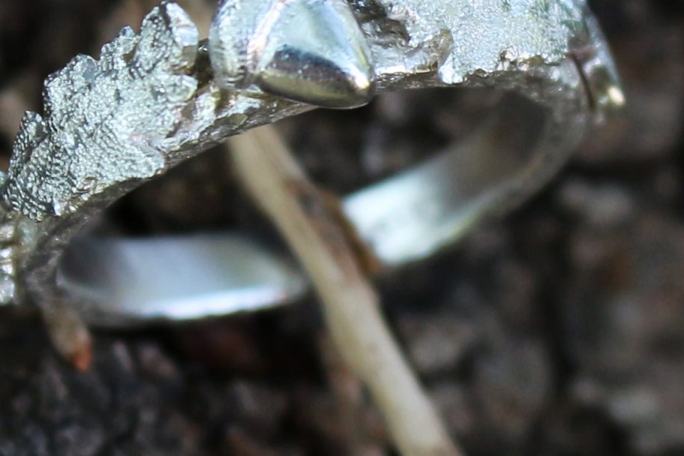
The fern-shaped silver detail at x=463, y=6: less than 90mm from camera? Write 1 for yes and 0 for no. 1
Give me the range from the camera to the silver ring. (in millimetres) 69mm
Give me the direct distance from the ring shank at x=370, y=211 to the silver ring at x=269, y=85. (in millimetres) 19mm
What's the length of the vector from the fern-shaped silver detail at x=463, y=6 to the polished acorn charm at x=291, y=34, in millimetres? 7mm
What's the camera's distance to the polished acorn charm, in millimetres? 69mm
